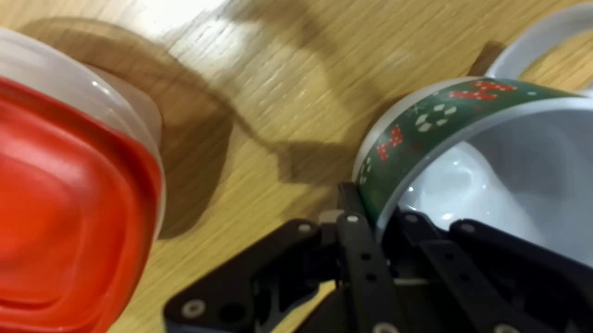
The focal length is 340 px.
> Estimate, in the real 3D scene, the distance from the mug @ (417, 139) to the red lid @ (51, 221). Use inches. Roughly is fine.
Roughly 5 inches.
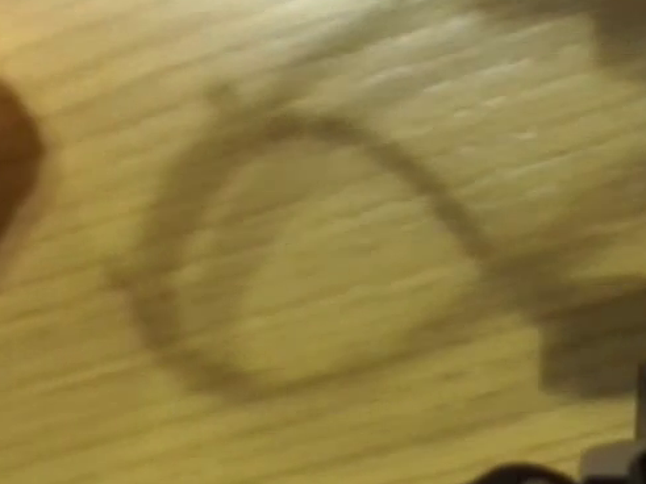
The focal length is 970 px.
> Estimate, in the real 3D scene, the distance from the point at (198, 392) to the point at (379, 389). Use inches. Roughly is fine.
Roughly 2 inches.
